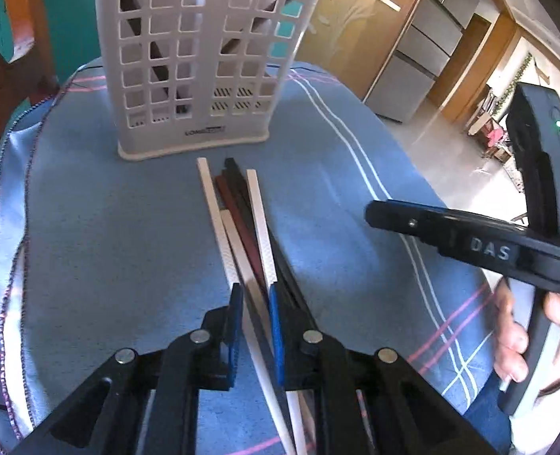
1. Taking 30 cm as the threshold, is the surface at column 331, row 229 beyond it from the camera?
no
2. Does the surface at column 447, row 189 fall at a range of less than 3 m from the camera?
yes
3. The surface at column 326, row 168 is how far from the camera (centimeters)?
~20.8 cm
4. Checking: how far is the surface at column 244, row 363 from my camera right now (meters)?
~0.111 m
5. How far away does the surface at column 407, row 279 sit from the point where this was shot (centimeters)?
~16.8 cm
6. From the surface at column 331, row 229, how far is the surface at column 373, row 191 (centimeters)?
~6.6 cm
